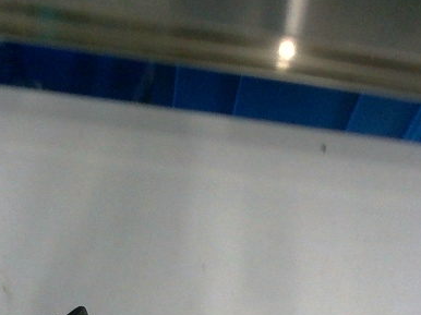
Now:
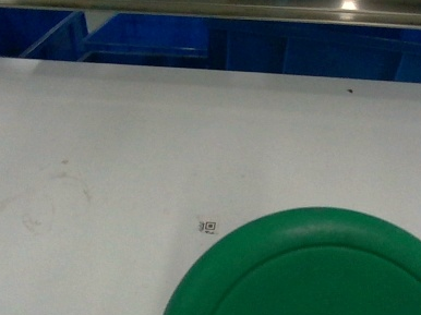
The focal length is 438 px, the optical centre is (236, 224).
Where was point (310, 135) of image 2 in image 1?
[280, 209]
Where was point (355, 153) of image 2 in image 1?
[330, 235]
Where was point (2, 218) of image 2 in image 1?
out of view
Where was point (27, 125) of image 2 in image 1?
out of view
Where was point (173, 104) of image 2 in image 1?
[119, 157]
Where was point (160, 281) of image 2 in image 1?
out of view
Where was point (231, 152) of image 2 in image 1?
[190, 230]
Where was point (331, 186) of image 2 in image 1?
[305, 282]
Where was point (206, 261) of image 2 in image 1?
on the gripper
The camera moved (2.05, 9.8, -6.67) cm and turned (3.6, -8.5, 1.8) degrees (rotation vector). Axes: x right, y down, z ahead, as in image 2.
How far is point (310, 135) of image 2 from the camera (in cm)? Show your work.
In image 1: (280, 209)
Lens distortion: small
Corrected for the turn = (280, 209) rotated by (-3.6, 8.5, -1.8) degrees = (347, 234)
Parallax in y = 234 − 135 = 99 px
Pixels from centre = 234 − 224 = 10 px
Depth = (focal length × move down − pixels from centre × move ahead) / parallax = (438 × 9.8 − 10 × (-6.67)) / 99 = (4292.4 − (-66.7)) / 99 = 4359.1 / 99 = 44.0 cm
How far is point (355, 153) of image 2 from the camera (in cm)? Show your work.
In image 1: (330, 235)
Lens distortion: small
Corrected for the turn = (330, 235) rotated by (-3.6, 8.5, -1.8) degrees = (402, 260)
Parallax in y = 260 − 153 = 107 px
Pixels from centre = 260 − 224 = 36 px
Depth = (focal length × move down − pixels from centre × move ahead) / parallax = (438 × 9.8 − 36 × (-6.67)) / 107 = (4292.4 − (-240.12)) / 107 = 4532.52 / 107 = 42.4 cm
